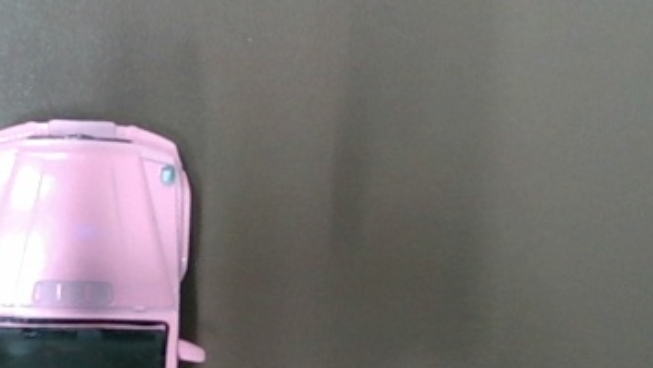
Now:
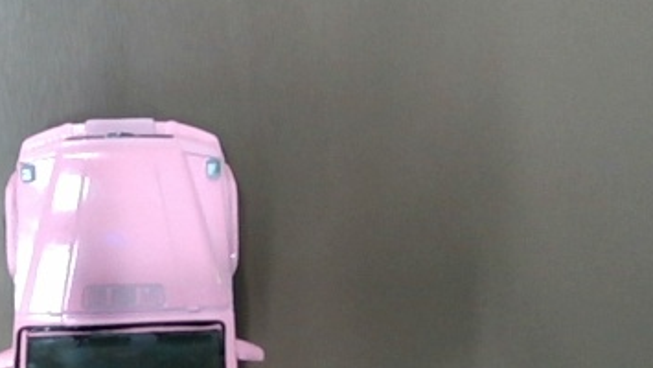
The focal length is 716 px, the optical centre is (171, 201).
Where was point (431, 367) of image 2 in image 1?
out of view
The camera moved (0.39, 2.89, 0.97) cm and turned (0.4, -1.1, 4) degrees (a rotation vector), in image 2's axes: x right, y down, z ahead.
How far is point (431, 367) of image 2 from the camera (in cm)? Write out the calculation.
Same point in image 1: out of view, so can't triangulate
Estimated depth ≈ 18.0 cm
